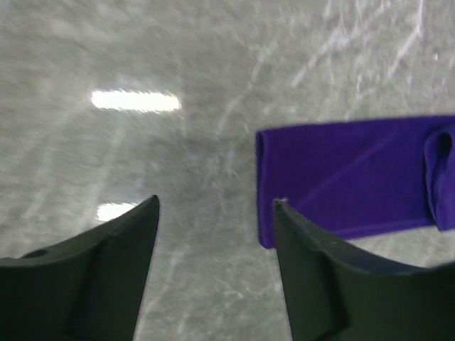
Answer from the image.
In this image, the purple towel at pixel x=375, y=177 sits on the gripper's right.
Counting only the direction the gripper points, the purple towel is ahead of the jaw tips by 135 millimetres.
